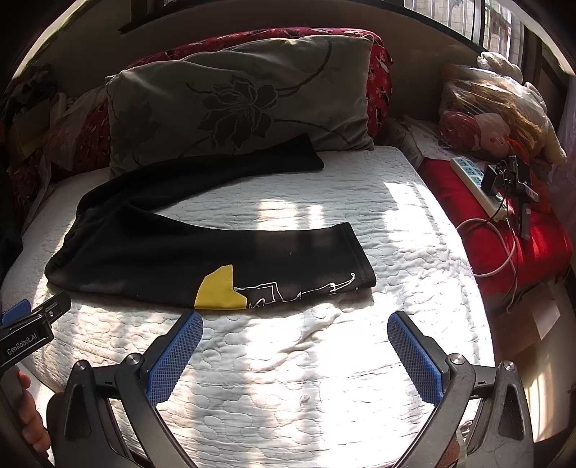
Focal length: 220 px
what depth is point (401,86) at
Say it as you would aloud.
Six hundred six millimetres.
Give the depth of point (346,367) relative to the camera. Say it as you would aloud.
One hundred ninety-eight millimetres.
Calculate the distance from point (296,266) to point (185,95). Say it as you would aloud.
Four hundred nineteen millimetres.
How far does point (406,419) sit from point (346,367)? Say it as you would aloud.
Ninety-eight millimetres.
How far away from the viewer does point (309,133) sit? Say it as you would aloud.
Four hundred twenty-two millimetres.
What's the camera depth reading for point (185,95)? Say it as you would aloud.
Three hundred forty-two millimetres.
